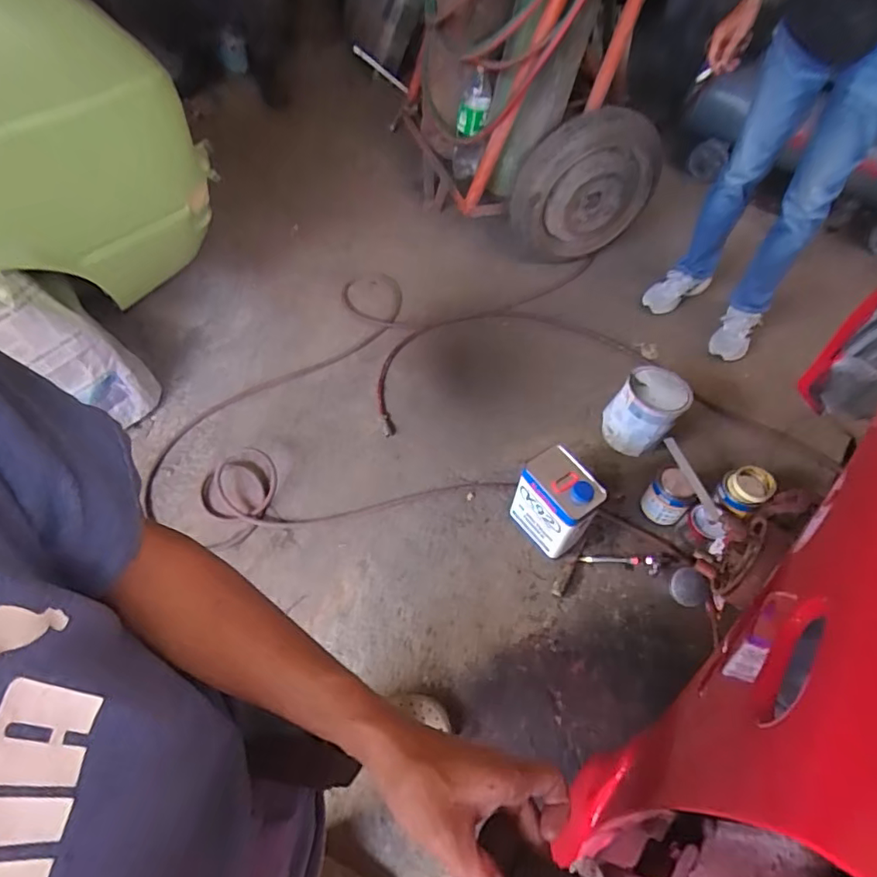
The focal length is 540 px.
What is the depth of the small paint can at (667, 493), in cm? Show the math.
Edge pixels: (686, 479), (647, 520)
Real span ~ 14.2 cm
Span in pixels = sqrt((686 - 647)**2 + (520 - 479)**2) = 57 px
Distance from the camera = focal length * real span / span in pixels = 540 * 14.2 / 57 = 134.5 cm
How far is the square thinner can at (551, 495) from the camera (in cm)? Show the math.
Edge pixels: (523, 469), (585, 531)
Real span ~ 21.0 cm
Span in pixels = sqrt((585 - 523)**2 + (531 - 469)**2) = 88 px
Distance from the camera = focal length * real span / span in pixels = 540 * 21.0 / 88 = 128.9 cm
